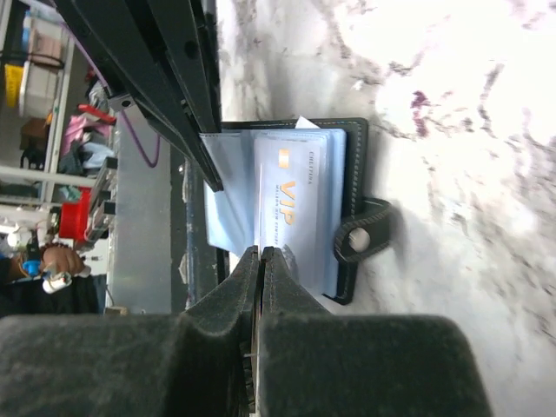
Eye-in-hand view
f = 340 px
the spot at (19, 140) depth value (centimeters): 204.9
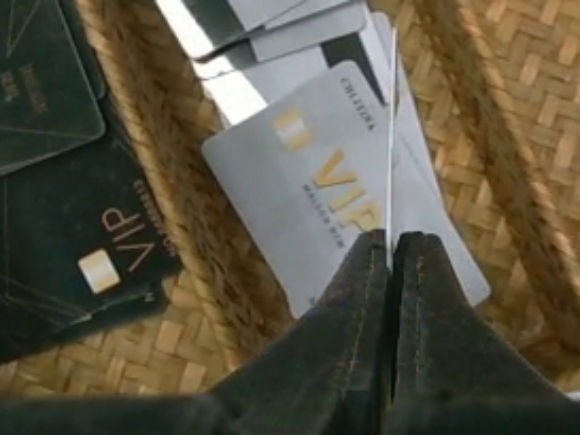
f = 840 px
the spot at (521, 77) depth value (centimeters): 25.4
